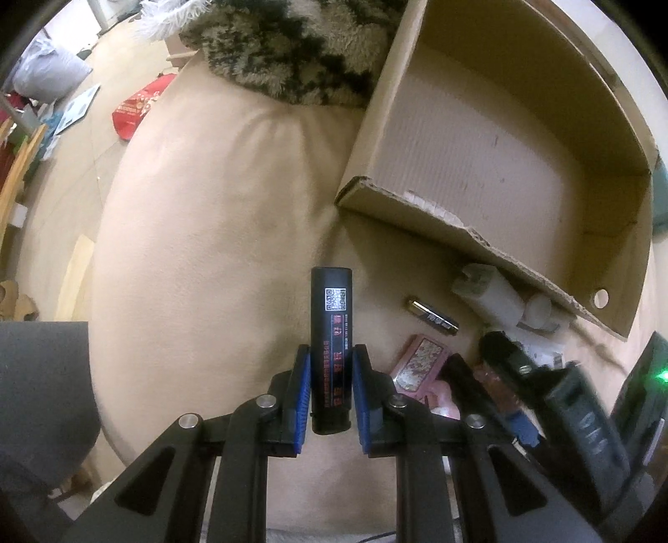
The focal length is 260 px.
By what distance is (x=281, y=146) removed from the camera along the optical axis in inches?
6.22

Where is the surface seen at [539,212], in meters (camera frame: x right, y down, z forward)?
(0.196, -0.067, 0.177)

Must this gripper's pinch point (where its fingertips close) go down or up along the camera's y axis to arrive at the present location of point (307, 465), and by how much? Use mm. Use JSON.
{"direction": "down", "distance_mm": 84}

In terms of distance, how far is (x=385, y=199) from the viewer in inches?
3.20

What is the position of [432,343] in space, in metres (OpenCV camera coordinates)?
(0.067, 0.040, 0.158)

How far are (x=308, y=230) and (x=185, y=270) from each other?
0.265ft

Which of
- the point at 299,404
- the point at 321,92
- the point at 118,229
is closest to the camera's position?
the point at 299,404

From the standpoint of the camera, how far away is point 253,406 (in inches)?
2.98

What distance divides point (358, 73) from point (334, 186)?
0.092 metres

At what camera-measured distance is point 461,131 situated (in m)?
0.161

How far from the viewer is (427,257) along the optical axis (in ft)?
0.543

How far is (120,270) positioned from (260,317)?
0.355 feet

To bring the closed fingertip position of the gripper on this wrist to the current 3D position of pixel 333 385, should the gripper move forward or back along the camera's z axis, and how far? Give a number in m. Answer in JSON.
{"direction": "back", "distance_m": 0.021}

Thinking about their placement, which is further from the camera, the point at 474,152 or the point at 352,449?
the point at 474,152

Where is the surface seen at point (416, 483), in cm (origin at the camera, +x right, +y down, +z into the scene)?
(2.0, 4.7, 4.5)

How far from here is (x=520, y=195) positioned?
173mm

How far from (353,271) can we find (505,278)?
4.04 inches

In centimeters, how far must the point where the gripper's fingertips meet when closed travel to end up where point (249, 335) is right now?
4.9

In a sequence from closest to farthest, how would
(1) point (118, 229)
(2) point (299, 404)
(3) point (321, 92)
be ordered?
(2) point (299, 404) → (1) point (118, 229) → (3) point (321, 92)

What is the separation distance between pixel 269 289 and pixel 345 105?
0.154m

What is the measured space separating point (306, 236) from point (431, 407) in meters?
0.135

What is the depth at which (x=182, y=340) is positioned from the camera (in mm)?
136

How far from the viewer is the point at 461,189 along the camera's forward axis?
0.169 meters

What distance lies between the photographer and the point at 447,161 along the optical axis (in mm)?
165

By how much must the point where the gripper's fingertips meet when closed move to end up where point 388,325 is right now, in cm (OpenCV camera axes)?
(3.6, -0.9, 2.6)
